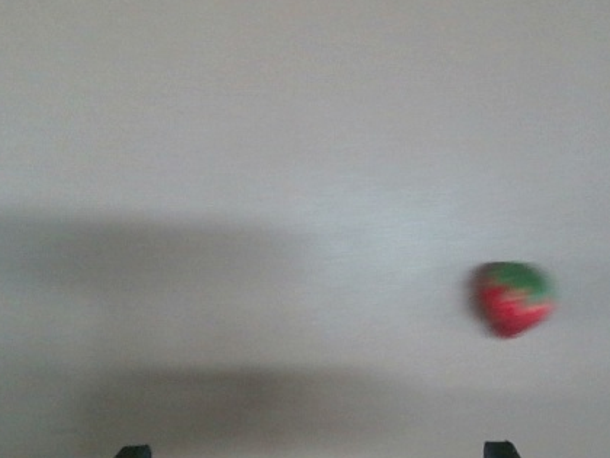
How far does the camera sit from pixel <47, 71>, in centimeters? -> 25.4
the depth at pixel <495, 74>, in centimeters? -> 26.8
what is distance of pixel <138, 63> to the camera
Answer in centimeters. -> 25.6
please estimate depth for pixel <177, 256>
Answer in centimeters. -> 25.4
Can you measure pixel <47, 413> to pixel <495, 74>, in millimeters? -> 256
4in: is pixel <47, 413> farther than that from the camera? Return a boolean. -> True
